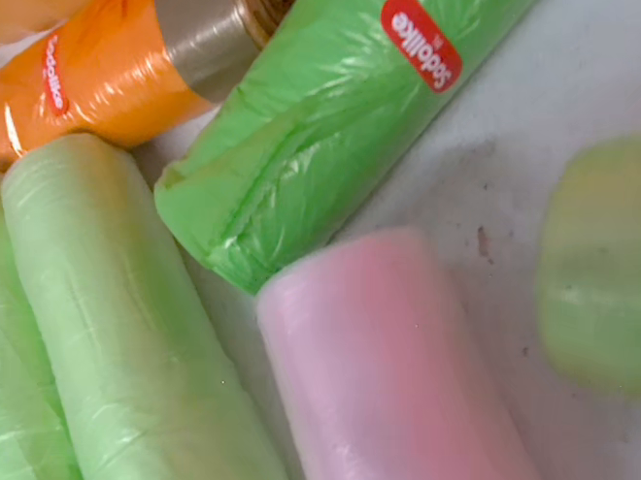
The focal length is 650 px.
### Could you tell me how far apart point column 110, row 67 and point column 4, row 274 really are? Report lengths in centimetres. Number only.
7.6

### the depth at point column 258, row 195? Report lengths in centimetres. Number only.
16.3

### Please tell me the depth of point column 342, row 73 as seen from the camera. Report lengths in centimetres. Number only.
16.0

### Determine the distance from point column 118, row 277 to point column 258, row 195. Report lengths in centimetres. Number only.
6.0

